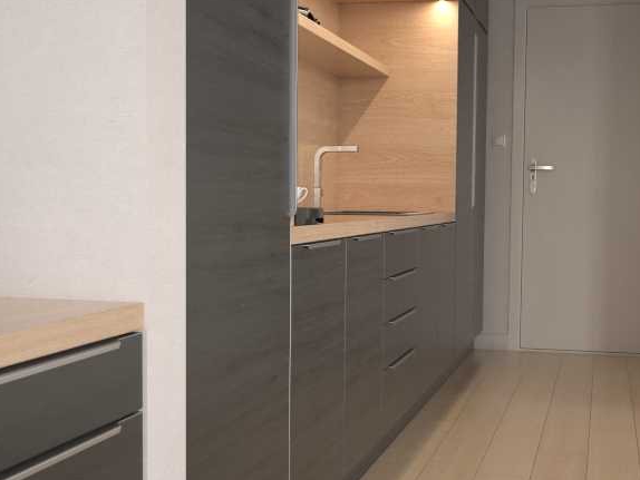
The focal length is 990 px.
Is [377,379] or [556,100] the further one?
[556,100]

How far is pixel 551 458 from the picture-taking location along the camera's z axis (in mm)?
3466

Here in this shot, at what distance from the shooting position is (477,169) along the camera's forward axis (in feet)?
18.4

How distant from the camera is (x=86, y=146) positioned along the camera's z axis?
5.25ft

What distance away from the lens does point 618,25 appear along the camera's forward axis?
5715mm

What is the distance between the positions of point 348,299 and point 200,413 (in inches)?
42.2

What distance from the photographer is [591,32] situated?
18.9 ft

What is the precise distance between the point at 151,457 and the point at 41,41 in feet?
2.27

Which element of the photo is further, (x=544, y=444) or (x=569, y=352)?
(x=569, y=352)

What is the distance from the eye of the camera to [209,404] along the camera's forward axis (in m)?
1.85

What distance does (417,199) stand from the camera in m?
4.85

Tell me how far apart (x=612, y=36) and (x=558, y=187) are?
0.93 m

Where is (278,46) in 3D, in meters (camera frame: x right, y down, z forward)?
(-0.09, -0.43, 2.19)

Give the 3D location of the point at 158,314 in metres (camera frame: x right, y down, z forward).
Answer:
(-0.26, 0.12, 1.63)

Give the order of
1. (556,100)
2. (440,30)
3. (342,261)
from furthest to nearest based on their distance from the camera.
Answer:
(556,100) → (440,30) → (342,261)

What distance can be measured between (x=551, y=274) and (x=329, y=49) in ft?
8.23

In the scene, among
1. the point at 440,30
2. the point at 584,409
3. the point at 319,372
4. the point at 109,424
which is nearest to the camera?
the point at 109,424

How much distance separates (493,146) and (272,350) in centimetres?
401

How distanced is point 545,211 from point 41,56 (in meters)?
4.62

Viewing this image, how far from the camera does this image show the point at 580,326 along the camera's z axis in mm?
5843

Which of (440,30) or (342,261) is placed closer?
(342,261)

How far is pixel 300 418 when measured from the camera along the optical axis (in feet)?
7.88

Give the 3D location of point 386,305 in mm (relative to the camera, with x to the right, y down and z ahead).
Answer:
(224, 222, 3319)
